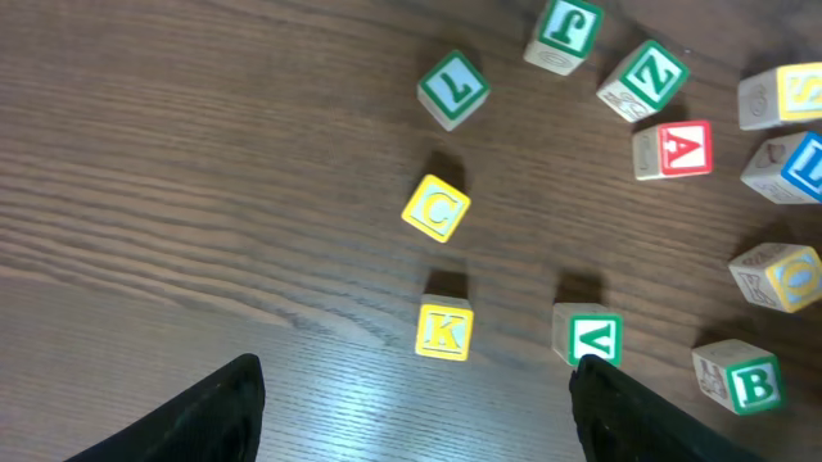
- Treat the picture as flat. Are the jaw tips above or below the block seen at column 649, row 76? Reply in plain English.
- The jaw tips appear below the block seen at column 649, row 76 in the picture.
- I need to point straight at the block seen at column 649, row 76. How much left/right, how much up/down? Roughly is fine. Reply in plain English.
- The alignment correction needed for the block seen at column 649, row 76 in the tool frame is 13 cm to the right and 5 cm up.
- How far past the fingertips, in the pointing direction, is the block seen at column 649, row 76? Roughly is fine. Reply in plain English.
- In the pointing direction, the distance still to close between the jaws and the block seen at column 649, row 76 is 18 cm.
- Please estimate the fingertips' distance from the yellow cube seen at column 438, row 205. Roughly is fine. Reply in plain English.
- Measured from the fingertips, the yellow cube seen at column 438, row 205 is 15 cm away.
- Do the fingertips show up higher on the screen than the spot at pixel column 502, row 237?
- No.
